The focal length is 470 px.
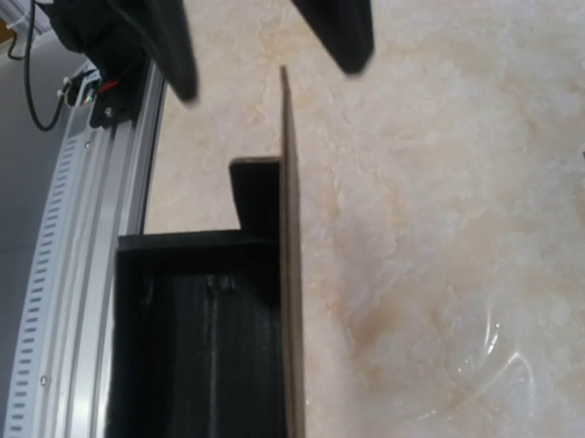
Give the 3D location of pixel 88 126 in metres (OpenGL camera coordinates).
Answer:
(-0.252, 0.117, -0.555)

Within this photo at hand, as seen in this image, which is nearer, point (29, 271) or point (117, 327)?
point (117, 327)

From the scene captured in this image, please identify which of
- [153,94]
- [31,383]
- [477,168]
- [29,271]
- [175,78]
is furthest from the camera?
[153,94]

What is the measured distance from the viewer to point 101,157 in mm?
518

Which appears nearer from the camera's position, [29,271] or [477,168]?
[477,168]

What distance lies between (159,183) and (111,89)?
0.593ft

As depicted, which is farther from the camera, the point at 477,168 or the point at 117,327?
the point at 477,168

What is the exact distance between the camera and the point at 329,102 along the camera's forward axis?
0.44m

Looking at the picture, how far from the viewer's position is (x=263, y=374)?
20.4 centimetres

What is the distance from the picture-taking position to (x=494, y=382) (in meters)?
0.28

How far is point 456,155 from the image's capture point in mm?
368

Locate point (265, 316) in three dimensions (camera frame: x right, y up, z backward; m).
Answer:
(-0.010, -0.044, -0.211)

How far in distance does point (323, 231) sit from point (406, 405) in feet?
0.49

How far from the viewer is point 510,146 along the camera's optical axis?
1.163 ft

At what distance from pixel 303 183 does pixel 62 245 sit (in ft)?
0.89

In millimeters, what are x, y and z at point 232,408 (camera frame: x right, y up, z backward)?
(-25, -85, -201)

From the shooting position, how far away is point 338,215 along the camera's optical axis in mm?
378

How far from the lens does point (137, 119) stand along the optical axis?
0.53 metres

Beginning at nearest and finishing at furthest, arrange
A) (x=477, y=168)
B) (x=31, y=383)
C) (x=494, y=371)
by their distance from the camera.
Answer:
1. (x=494, y=371)
2. (x=477, y=168)
3. (x=31, y=383)

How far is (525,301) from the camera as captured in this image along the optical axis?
0.30m

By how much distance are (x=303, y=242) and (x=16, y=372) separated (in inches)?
12.47

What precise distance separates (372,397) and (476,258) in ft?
0.41

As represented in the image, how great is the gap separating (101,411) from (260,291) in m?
0.25
